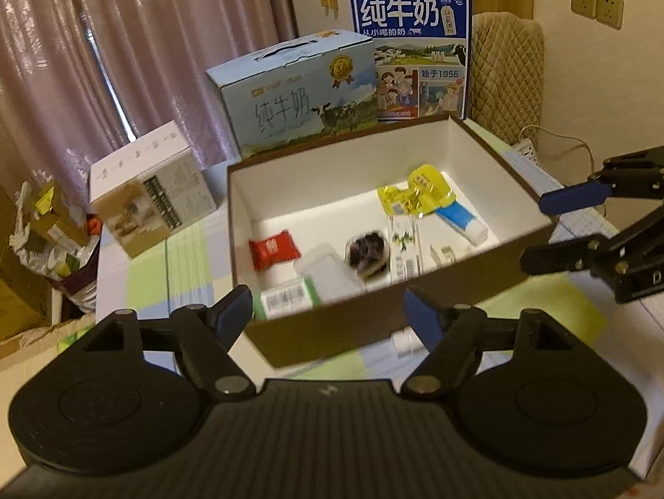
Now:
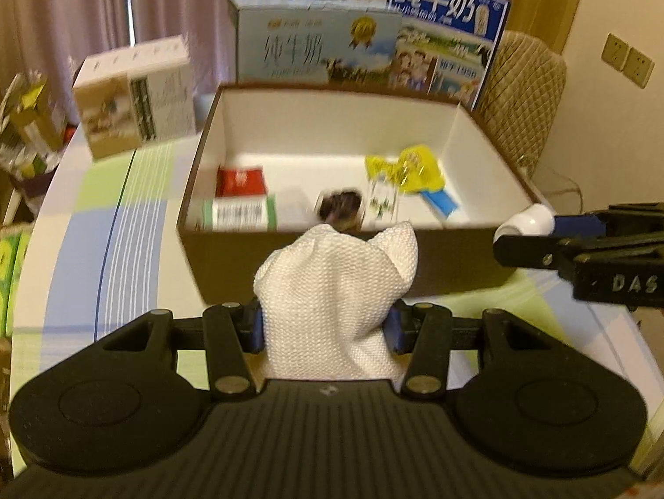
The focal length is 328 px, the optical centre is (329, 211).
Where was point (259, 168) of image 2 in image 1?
[285, 232]
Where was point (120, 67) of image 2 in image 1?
[128, 172]
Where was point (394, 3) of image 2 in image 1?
[362, 29]
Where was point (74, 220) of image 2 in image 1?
hidden
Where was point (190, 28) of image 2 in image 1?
[175, 91]
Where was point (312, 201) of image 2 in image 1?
[341, 253]
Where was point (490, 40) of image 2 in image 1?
[462, 37]
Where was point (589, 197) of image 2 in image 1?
[596, 150]
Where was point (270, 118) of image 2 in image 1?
[282, 182]
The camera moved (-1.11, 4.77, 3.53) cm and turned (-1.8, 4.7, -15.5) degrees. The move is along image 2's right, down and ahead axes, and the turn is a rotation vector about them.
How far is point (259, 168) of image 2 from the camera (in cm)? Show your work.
Match in image 1: (285, 232)
Lens distortion: small
Corrected for the turn = (285, 232) rotated by (1.8, -4.7, 15.5) degrees = (255, 206)
Shift in y = 206 - 168 = 38 px
Pixels from centre = 206 - 211 = -5 px
Depth = (focal length * move down - pixels from centre * move ahead) / shift = (328 * 4.77 - (-5) * 3.53) / 38 = (1564.56 - (-17.65)) / 38 = 1582.21 / 38 = 41.6 cm
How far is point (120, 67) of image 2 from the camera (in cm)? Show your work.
Match in image 1: (128, 172)
Lens distortion: too large to triangulate
Estimated depth ≈ 36.7 cm
